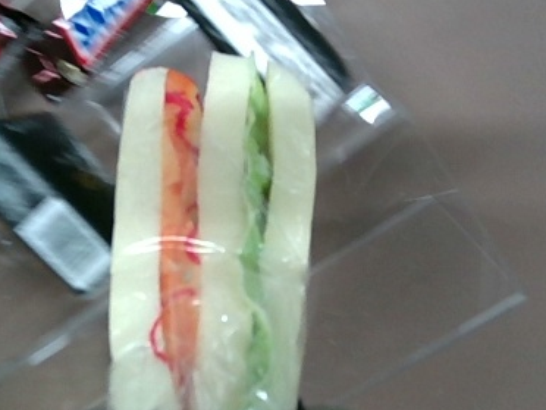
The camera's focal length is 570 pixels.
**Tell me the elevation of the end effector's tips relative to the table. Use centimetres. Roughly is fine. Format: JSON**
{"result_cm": 19}

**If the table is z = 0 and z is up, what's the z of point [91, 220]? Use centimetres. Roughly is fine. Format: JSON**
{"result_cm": 14}

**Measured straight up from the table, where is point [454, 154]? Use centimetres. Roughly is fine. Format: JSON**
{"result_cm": 0}

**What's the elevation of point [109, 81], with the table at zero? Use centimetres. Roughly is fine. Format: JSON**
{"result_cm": 2}

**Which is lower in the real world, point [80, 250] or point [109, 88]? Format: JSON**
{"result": "point [109, 88]"}

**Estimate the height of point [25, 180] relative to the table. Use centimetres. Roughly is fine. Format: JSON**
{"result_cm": 14}

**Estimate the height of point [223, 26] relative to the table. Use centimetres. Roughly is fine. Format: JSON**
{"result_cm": 14}

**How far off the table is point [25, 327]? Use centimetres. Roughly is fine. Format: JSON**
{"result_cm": 0}

